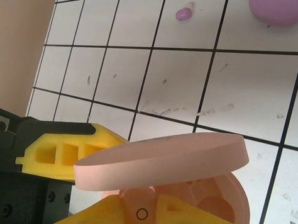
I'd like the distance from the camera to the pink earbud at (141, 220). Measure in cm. About 8.7 cm from the camera.
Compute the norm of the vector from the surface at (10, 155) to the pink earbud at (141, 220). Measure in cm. Around 7.1 cm.
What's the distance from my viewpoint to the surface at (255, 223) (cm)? Its depth is about 26.7 cm.
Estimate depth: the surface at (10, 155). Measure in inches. 4.4 in from the camera.
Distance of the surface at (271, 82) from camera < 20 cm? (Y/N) N.
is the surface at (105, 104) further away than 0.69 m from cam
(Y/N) N.
